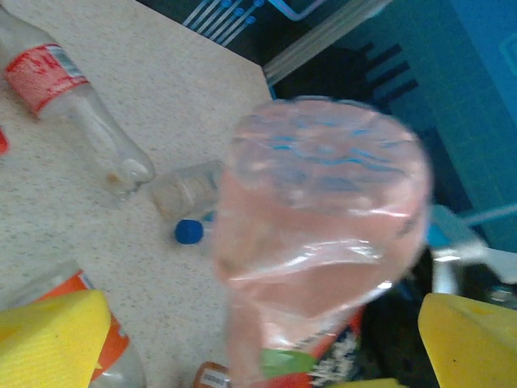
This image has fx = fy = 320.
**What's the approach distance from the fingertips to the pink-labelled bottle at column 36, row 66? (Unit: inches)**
9 inches.

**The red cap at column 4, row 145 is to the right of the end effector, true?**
Nope.

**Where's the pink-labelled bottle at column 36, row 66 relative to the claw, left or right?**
Left.

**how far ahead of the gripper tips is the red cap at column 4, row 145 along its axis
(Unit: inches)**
7 inches.

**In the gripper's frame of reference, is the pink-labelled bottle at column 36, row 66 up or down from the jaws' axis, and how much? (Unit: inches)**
Up: 2 inches.

